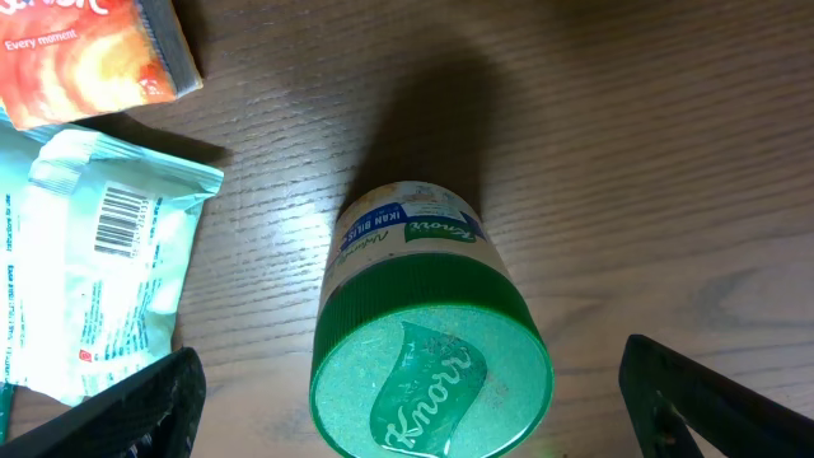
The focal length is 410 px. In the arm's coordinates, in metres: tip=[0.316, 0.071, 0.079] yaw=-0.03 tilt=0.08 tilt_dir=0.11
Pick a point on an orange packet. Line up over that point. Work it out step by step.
Orange packet: pixel (94, 52)
Going straight down, the gripper lands at: (400, 355)
Error right in the picture ≈ -0.083 m
Error up in the picture ≈ 0.069 m
Picture right, in the arm's axes = (cos(yaw), sin(yaw)) = (cos(-0.03), sin(-0.03)) = (1.000, -0.030)
Picture up, in the arm's axes = (-sin(yaw), cos(yaw)) = (0.030, 1.000)
Move = error right × picture right + error up × picture up = -0.083 × (1.000, -0.030) + 0.069 × (0.030, 1.000) = (-0.081, 0.071) m
Goal = tip + move = (0.316, 0.071) + (-0.081, 0.071) = (0.235, 0.142) m
Distance to move = √((-0.081)² + 0.071²) = 0.108 m
Lined up before the move (within 0.02 m)? 0.108 ≥ 0.02, so no
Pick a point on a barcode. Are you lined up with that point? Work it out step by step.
Barcode: pixel (125, 205)
Going straight down, the gripper lands at: (400, 355)
Error right in the picture ≈ -0.092 m
Error up in the picture ≈ 0.020 m
Picture right, in the arm's axes = (cos(yaw), sin(yaw)) = (cos(-0.03), sin(-0.03)) = (1.000, -0.030)
Picture up, in the arm's axes = (-sin(yaw), cos(yaw)) = (0.030, 1.000)
Move = error right × picture right + error up × picture up = -0.092 × (1.000, -0.030) + 0.020 × (0.030, 1.000) = (-0.091, 0.023) m
Goal = tip + move = (0.316, 0.071) + (-0.091, 0.023) = (0.225, 0.094) m
Distance to move = √((-0.091)² + 0.023²) = 0.094 m
Lined up (within 0.02 m)? 0.094 ≥ 0.02, so no
